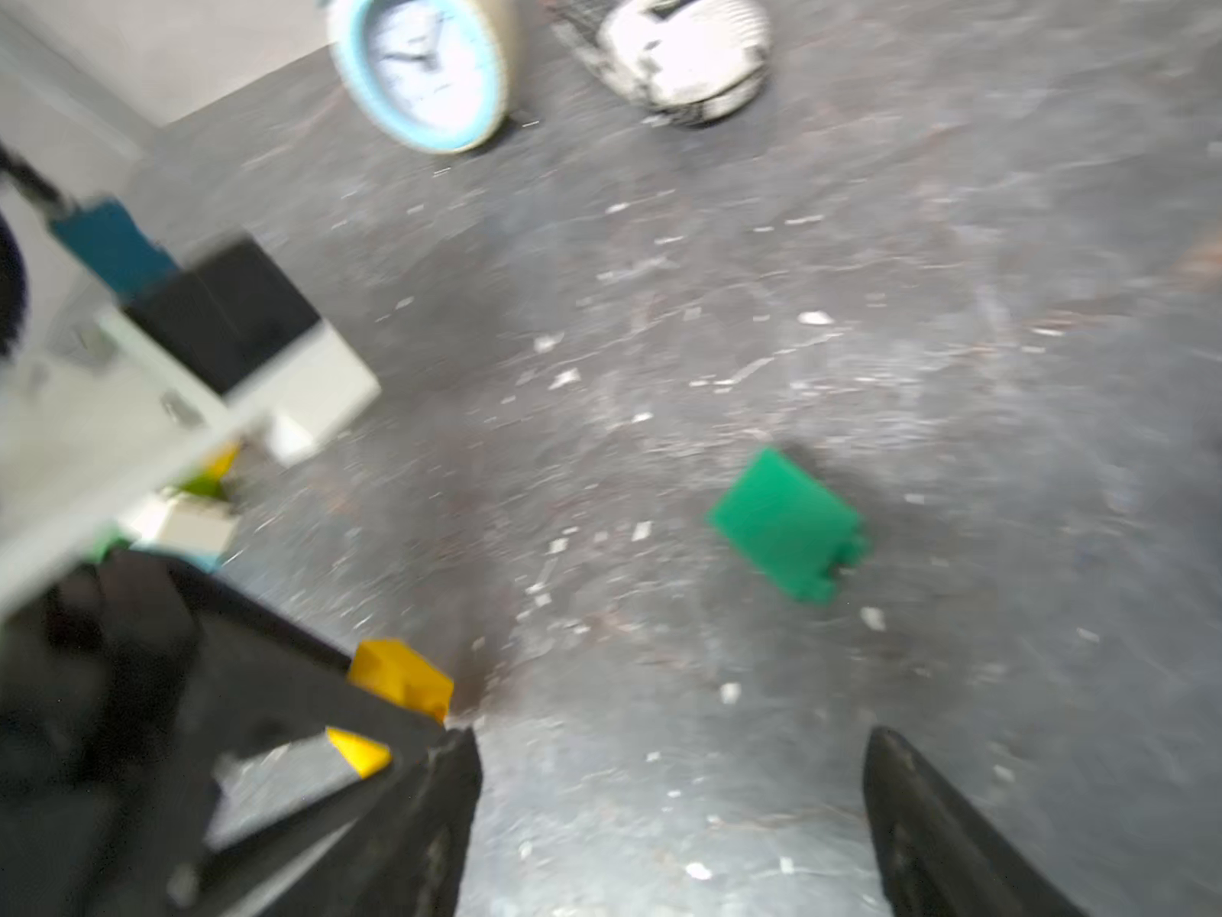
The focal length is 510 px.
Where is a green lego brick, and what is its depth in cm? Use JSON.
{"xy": [788, 523], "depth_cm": 16.3}
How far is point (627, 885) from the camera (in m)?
0.16
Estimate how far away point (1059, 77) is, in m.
0.20
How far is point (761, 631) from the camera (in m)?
0.17
